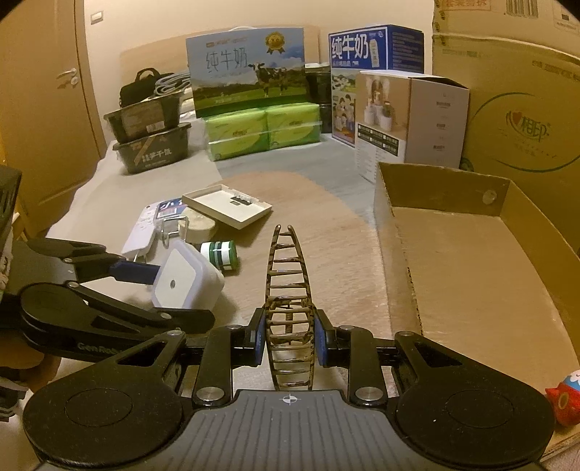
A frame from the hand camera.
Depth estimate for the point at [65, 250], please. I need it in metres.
0.160 m.
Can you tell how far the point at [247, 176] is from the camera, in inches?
18.4 in.
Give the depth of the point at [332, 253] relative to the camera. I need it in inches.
11.3 in.
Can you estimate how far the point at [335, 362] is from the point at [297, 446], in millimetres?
56 mm.
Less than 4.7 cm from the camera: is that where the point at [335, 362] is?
No.
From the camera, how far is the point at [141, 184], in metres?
0.504 m.
